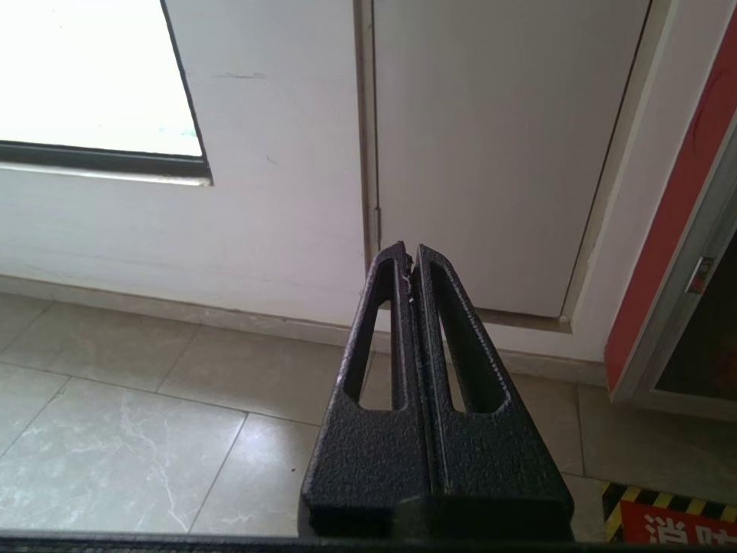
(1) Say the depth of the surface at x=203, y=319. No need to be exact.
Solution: 1.6 metres
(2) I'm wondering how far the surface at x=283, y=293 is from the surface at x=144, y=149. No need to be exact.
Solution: 0.5 metres
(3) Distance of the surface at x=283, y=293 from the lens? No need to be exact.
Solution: 1.5 metres
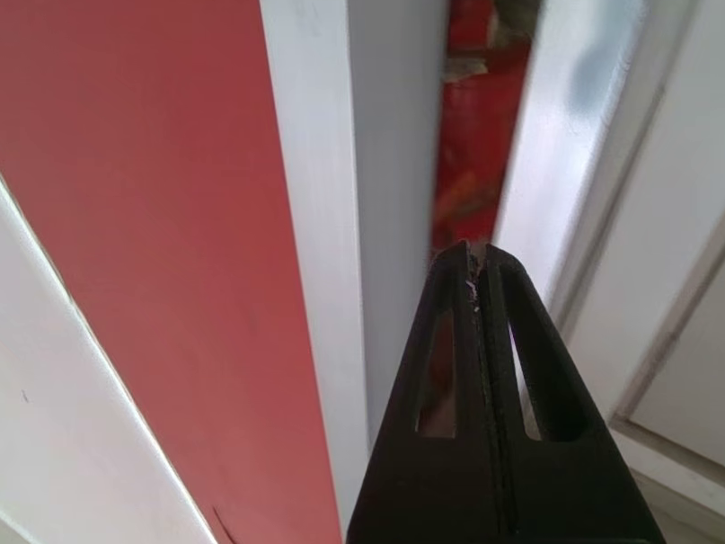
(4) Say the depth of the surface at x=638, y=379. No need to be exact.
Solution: 1.0 metres
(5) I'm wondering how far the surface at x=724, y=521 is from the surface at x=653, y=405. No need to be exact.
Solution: 0.4 metres
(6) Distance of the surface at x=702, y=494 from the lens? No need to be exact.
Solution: 1.1 metres
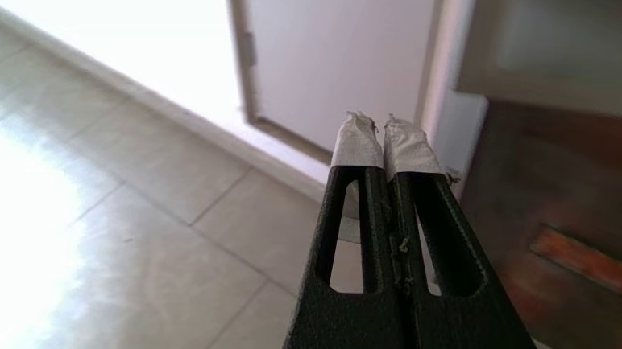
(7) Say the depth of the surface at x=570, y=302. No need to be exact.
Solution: 0.9 metres
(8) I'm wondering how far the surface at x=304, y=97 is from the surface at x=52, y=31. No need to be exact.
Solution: 1.2 metres
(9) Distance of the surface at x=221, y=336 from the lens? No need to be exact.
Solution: 1.3 metres
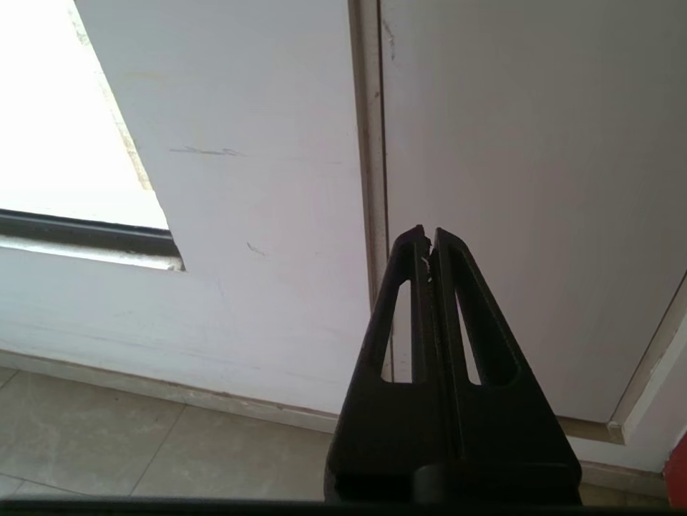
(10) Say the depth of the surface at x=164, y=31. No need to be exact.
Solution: 0.7 metres
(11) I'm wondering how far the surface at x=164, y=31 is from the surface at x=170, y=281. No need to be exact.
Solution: 0.5 metres
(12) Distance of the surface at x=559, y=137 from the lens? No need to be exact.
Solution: 0.6 metres
